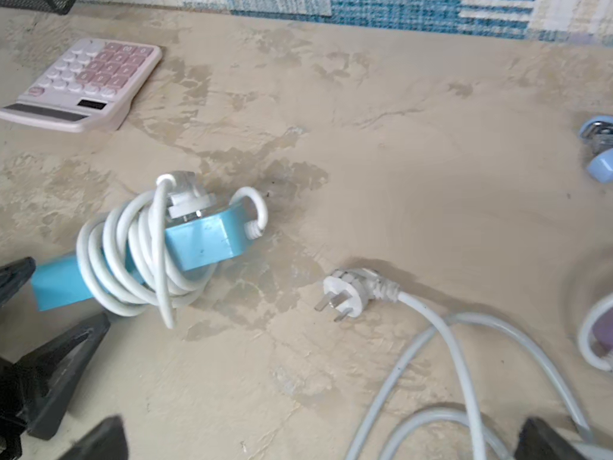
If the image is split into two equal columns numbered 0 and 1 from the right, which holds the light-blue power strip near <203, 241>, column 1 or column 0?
column 1
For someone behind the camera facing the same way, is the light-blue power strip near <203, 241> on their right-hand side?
no
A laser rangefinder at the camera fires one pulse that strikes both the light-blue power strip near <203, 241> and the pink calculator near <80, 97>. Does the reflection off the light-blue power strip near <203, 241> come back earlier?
yes
